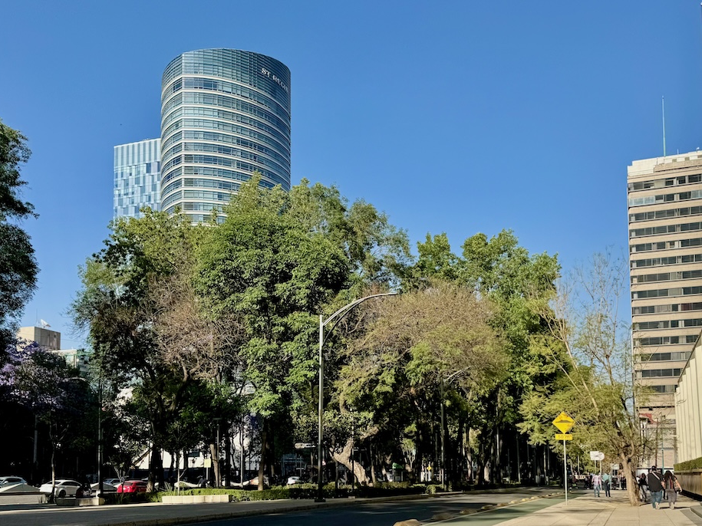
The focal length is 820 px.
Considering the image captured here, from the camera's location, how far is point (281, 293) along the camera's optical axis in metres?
43.6

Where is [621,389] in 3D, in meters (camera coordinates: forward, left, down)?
(37.30, -12.27, 5.74)

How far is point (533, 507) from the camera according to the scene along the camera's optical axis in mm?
34845

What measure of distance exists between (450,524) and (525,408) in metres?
26.6

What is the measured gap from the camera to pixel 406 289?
197 ft

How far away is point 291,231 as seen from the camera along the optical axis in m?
44.9

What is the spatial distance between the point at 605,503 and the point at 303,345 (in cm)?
1665

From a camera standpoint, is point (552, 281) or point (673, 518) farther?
point (552, 281)

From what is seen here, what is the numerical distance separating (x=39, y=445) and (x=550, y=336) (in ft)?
180

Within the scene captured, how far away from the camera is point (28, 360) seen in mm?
65454

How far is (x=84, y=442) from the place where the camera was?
6491 cm

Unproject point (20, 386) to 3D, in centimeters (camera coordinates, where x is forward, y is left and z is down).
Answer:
(6408, 2589, 970)

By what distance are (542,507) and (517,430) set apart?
1587 inches

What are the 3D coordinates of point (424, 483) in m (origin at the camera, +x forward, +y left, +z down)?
(57.71, -5.18, 15.52)

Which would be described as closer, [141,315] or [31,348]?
[141,315]

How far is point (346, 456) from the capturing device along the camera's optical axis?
46030 millimetres

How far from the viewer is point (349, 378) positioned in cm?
4325

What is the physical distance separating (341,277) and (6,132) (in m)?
18.7

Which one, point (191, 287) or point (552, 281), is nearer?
point (191, 287)

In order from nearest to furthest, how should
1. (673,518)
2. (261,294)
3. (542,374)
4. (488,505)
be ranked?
(673,518) < (488,505) < (261,294) < (542,374)

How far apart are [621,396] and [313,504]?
14890 millimetres

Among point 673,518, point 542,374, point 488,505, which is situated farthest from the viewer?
point 542,374

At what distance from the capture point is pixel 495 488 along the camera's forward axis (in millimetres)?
64736
